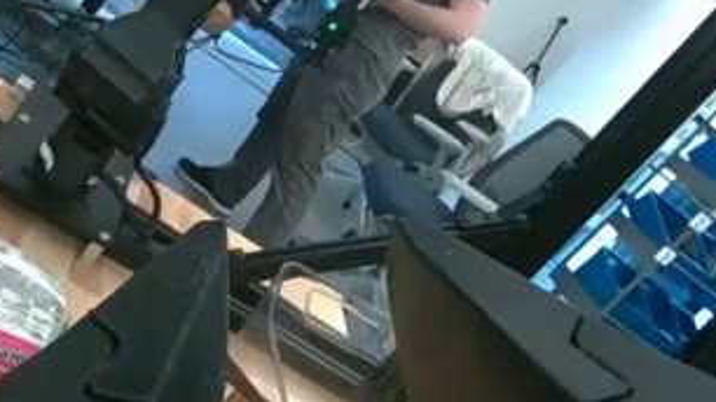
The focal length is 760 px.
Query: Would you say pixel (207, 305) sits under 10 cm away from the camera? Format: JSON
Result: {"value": true}
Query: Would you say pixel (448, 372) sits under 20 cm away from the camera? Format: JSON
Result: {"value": true}
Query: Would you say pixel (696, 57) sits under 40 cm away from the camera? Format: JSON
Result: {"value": false}
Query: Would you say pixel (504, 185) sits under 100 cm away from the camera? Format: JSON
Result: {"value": false}
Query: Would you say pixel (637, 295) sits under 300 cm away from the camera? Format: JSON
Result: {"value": false}
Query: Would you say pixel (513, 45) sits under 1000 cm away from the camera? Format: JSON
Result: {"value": true}
